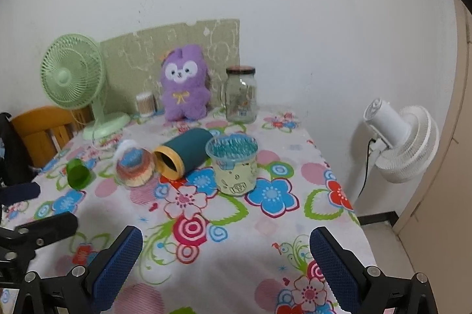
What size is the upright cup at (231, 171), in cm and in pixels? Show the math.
Physical span ~ 9.2 cm
Edges: (231, 134), (231, 195)
Span in the image = 195 - 134 = 61 px
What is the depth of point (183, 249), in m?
0.23
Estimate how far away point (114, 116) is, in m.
0.57
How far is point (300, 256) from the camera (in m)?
0.21
